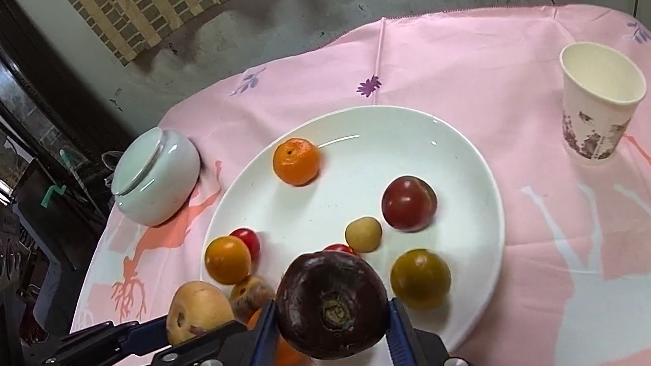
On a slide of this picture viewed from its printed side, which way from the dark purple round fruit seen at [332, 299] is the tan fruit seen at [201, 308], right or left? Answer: left
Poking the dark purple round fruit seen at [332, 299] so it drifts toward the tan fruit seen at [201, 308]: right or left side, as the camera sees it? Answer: right
